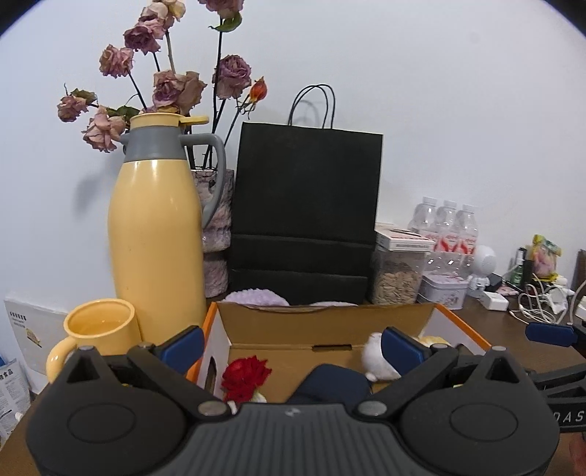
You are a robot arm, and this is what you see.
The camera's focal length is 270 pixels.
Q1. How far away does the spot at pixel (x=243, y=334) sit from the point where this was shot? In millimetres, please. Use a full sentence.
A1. The camera sees the spot at pixel (x=243, y=334) at a depth of 350 mm.

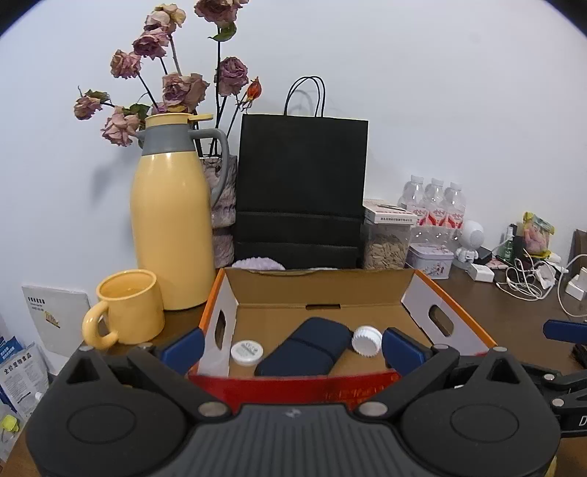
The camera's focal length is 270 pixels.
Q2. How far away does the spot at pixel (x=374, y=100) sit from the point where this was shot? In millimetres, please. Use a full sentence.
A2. The camera sees the spot at pixel (x=374, y=100) at a depth of 543 mm.

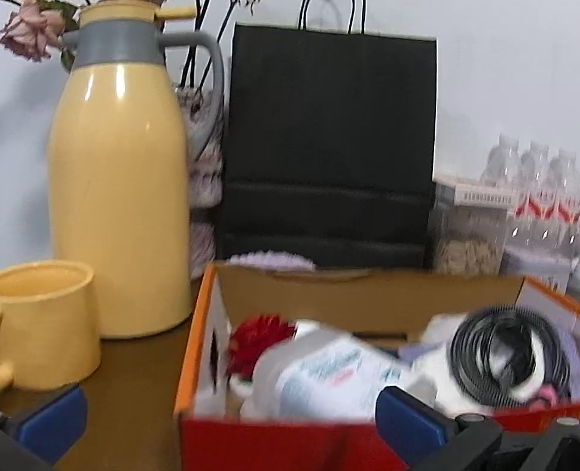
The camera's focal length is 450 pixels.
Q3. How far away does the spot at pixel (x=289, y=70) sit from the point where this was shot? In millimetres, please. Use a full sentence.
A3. The camera sees the spot at pixel (x=289, y=70) at a depth of 507 mm.

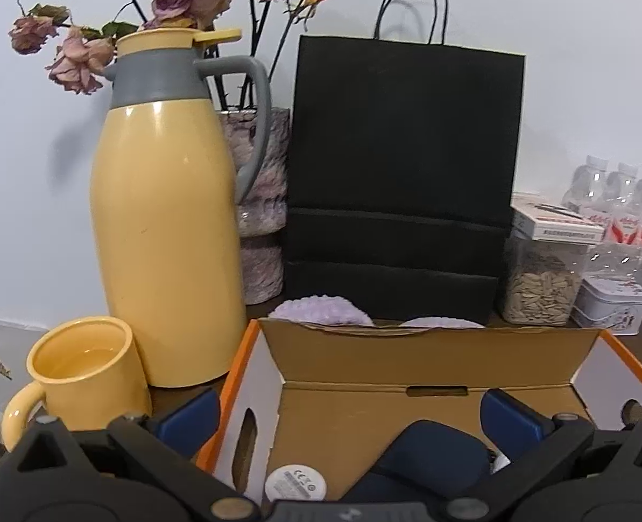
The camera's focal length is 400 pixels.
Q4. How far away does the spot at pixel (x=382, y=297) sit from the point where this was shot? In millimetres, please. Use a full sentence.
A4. The camera sees the spot at pixel (x=382, y=297) at a depth of 470 mm.

